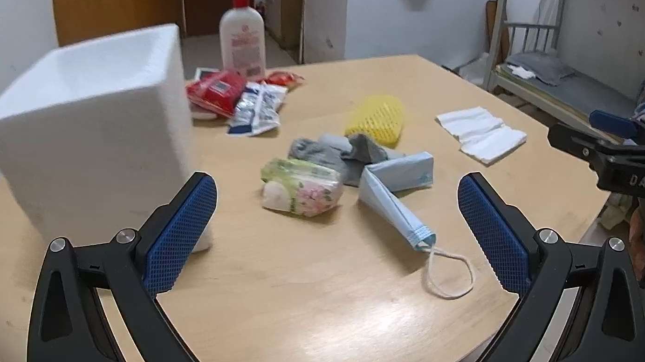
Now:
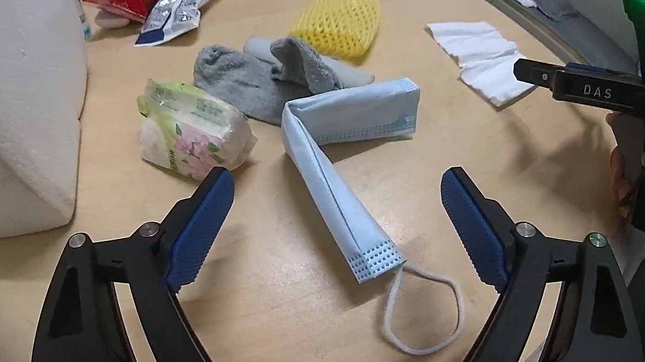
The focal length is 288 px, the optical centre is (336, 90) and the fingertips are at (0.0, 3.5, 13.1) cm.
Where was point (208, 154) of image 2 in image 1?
[322, 196]
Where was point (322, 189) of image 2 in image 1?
[390, 205]
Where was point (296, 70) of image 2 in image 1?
[360, 152]
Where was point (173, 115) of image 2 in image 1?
[296, 176]
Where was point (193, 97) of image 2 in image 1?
[307, 166]
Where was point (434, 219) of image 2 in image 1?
[449, 228]
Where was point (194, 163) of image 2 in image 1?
[310, 204]
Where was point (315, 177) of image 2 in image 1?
[386, 200]
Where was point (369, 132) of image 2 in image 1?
[407, 184]
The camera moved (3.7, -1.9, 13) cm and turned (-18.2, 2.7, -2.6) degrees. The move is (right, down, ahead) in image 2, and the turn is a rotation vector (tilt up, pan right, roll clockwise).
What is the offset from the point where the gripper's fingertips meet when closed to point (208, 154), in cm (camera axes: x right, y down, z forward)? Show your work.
Match in image 1: (322, 196)
Lens distortion: too large to triangulate
Estimated depth ~ 13.0 cm
Right of the camera ~ -6.4 cm
Down from the camera ~ 3.2 cm
From the fingertips = (right, down, depth) - fingertips = (-6.4, 3.2, 13.0) - (0.0, 3.5, 13.1) = (-6.4, -0.3, -0.1) cm
Between the fingers? no
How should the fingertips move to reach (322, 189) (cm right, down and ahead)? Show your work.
Match in image 1: (390, 205)
Lens distortion: too large to triangulate
Estimated depth ~ 11.4 cm
Right of the camera ~ -0.6 cm
Down from the camera ~ 4.1 cm
From the fingertips = (right, down, depth) - fingertips = (-0.6, 4.1, 11.4) - (0.0, 3.5, 13.1) = (-0.6, 0.6, -1.7) cm
Between the fingers? yes
